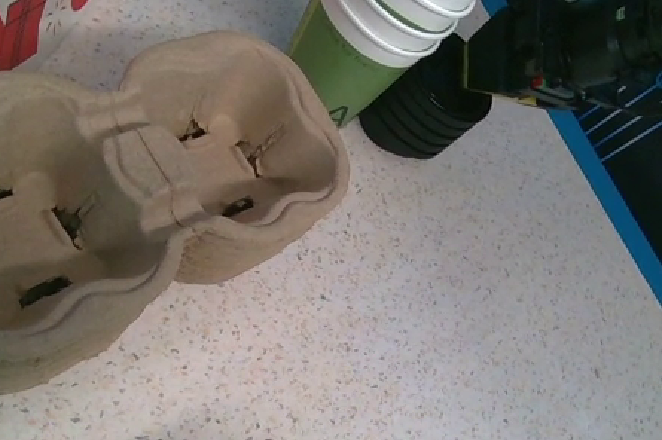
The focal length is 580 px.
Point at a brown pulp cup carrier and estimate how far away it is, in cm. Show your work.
Location: (21, 210)
Endpoints: (72, 83), (119, 334)
Span in pixels = √((119 − 72)² + (334 − 83)²) = 255 px
True span ≈ 10.4 cm
Distance = focal length × true span / span in pixels = 580 × 10.4 / 255 = 23.7 cm
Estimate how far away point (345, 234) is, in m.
0.42
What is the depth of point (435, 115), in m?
0.43
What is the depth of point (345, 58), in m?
0.36
